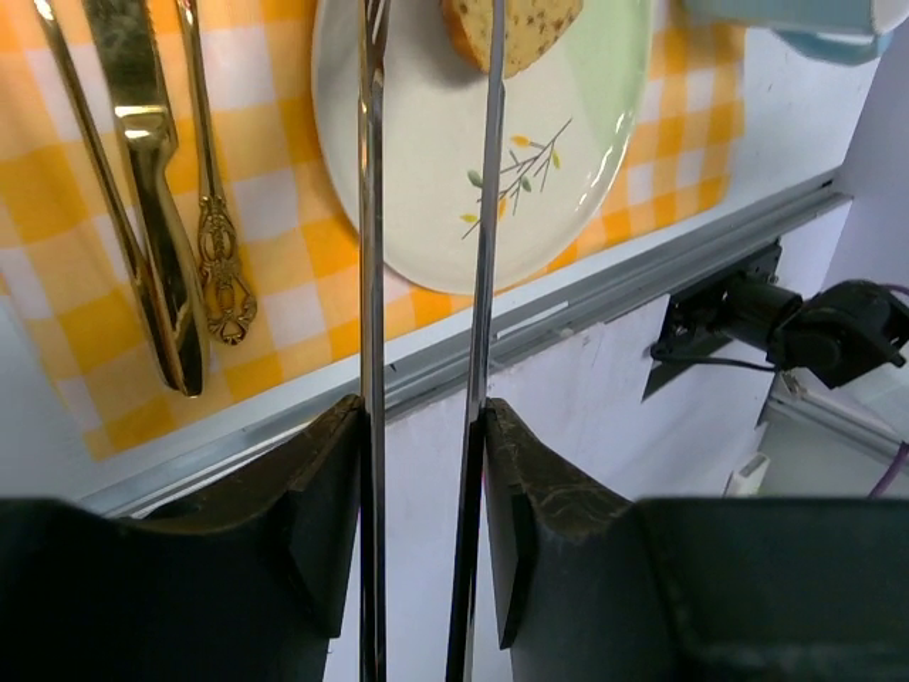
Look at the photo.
> If a robot asked for the item further right, in the camera's view, chose wrongly, which did it take, the blue mug seen at x=800, y=24 or the slice seen at x=534, y=22?
A: the slice B: the blue mug
A
> Reading the photo left to right like a line of English text, do you come to the blue mug seen at x=800, y=24 before or after the photo's centre?
A: before B: after
B
